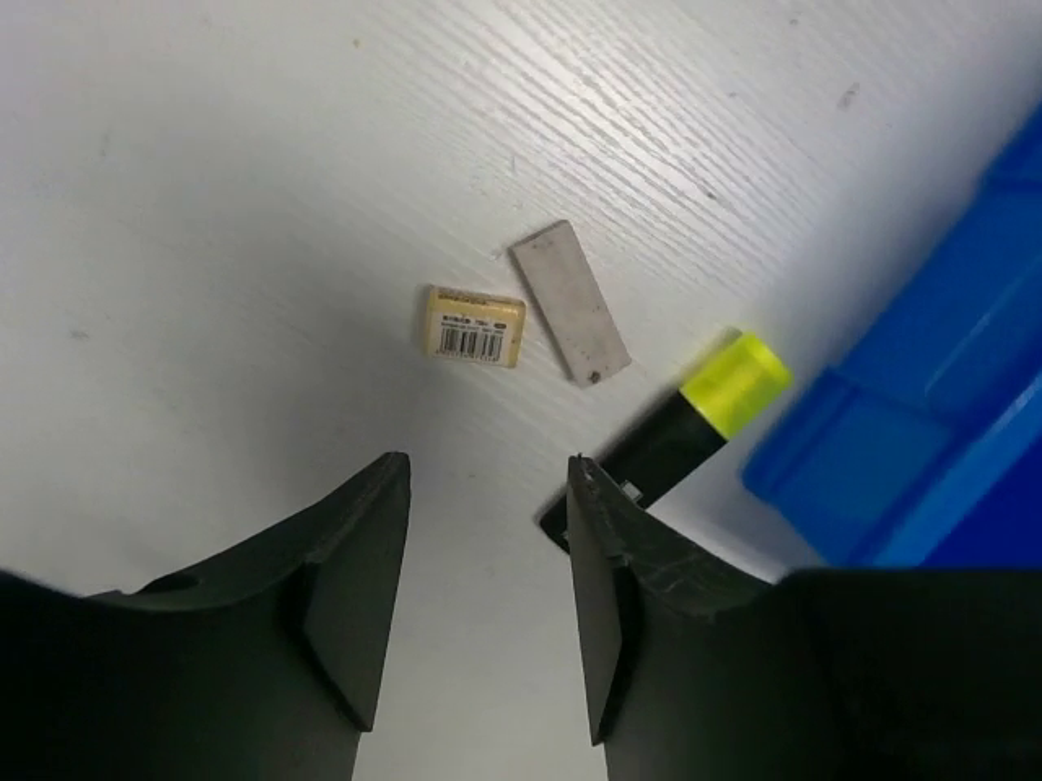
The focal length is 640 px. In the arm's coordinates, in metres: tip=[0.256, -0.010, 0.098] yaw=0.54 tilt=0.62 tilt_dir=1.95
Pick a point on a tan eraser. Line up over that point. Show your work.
Tan eraser: pixel (474, 324)
Going straight down, the gripper lands at: (469, 380)
Error right in the picture ≈ 0.003 m
Error up in the picture ≈ 0.022 m
Picture right, in the arm's axes = (cos(yaw), sin(yaw)) = (cos(0.54), sin(0.54)) = (0.858, 0.514)
Picture up, in the arm's axes = (-sin(yaw), cos(yaw)) = (-0.514, 0.858)
Move = error right × picture right + error up × picture up = 0.003 × (0.858, 0.514) + 0.022 × (-0.514, 0.858) = (-0.009, 0.020) m
New position = tip + move = (0.256, -0.010) + (-0.009, 0.020) = (0.247, 0.010) m
Length of the move = √((-0.009)² + 0.020²) = 0.022 m
Lined up to begin with (within 0.02 m)? 0.022 ≥ 0.02, so no
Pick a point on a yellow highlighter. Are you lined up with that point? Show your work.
Yellow highlighter: pixel (684, 427)
Going straight down, the gripper lands at: (469, 380)
Error right in the picture ≈ 0.076 m
Error up in the picture ≈ -0.015 m
Picture right, in the arm's axes = (cos(yaw), sin(yaw)) = (cos(0.54), sin(0.54)) = (0.858, 0.514)
Picture up, in the arm's axes = (-sin(yaw), cos(yaw)) = (-0.514, 0.858)
Move = error right × picture right + error up × picture up = 0.076 × (0.858, 0.514) + (-0.015) × (-0.514, 0.858) = (0.073, 0.026) m
New position = tip + move = (0.256, -0.010) + (0.073, 0.026) = (0.329, 0.016) m
Length of the move = √(0.073² + 0.026²) = 0.077 m
Lined up (within 0.02 m)? 0.077 ≥ 0.02, so no
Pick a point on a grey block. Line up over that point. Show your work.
Grey block: pixel (570, 301)
Going straight down, the gripper lands at: (469, 380)
Error right in the picture ≈ 0.035 m
Error up in the picture ≈ 0.028 m
Picture right, in the arm's axes = (cos(yaw), sin(yaw)) = (cos(0.54), sin(0.54)) = (0.858, 0.514)
Picture up, in the arm's axes = (-sin(yaw), cos(yaw)) = (-0.514, 0.858)
Move = error right × picture right + error up × picture up = 0.035 × (0.858, 0.514) + 0.028 × (-0.514, 0.858) = (0.016, 0.042) m
New position = tip + move = (0.256, -0.010) + (0.016, 0.042) = (0.272, 0.032) m
Length of the move = √(0.016² + 0.042²) = 0.045 m
Lined up to begin with (within 0.02 m)? 0.045 ≥ 0.02, so no
